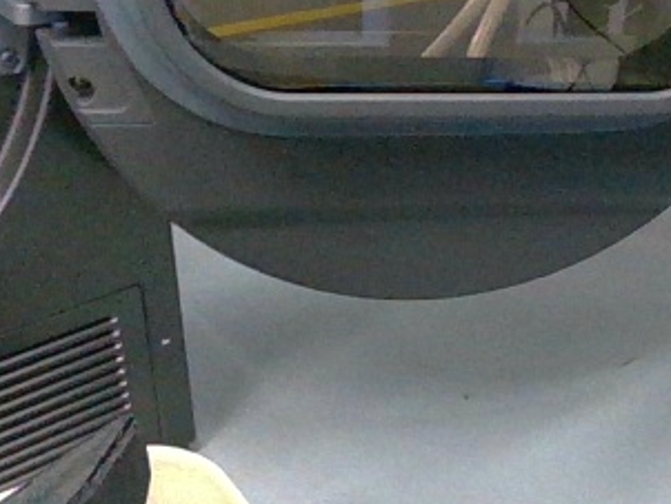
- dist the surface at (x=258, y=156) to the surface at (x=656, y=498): 497 mm
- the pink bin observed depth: Not in view
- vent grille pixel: (x=12, y=398)
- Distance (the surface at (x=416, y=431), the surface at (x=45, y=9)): 530 mm
